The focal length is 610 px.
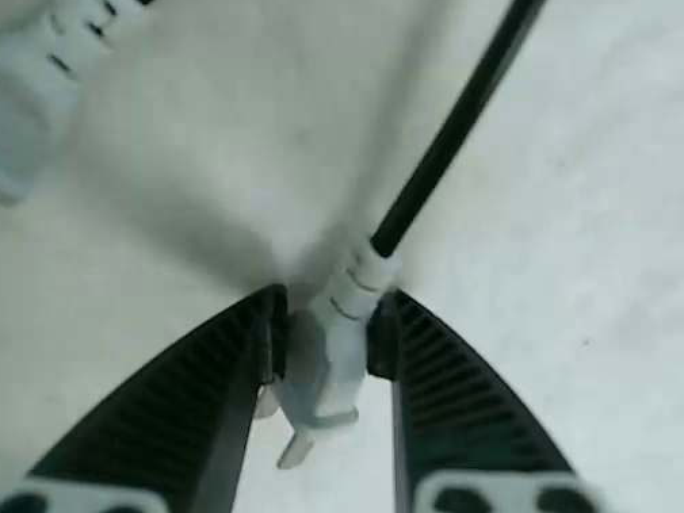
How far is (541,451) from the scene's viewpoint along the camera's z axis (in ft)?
0.29

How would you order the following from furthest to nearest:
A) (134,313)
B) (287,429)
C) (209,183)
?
1. (287,429)
2. (134,313)
3. (209,183)

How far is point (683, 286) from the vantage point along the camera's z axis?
11.2 cm

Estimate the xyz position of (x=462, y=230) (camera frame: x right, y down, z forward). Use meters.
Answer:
(0.020, -0.004, 0.106)

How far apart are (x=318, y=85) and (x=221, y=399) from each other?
51 mm

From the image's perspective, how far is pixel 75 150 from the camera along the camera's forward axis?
0.10 m

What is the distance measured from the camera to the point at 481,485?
80mm

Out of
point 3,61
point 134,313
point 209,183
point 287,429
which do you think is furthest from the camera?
point 287,429

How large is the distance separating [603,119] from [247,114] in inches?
2.06

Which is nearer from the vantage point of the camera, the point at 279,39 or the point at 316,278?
the point at 279,39

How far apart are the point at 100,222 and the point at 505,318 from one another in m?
0.08

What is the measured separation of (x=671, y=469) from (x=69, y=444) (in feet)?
0.43

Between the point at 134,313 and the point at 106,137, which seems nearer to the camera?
the point at 106,137

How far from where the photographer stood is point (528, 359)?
0.13 m

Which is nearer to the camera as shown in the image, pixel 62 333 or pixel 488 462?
pixel 488 462

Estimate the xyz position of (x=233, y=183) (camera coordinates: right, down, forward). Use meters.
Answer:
(-0.018, -0.012, 0.101)

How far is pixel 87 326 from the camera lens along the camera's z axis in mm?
127

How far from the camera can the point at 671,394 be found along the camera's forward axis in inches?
5.21

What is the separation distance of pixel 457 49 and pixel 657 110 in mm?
31

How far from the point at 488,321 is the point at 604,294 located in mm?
21

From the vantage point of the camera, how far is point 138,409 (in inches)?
3.70

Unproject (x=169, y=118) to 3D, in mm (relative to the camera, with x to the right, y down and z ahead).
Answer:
(-27, -21, 93)

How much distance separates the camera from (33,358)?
13.4cm
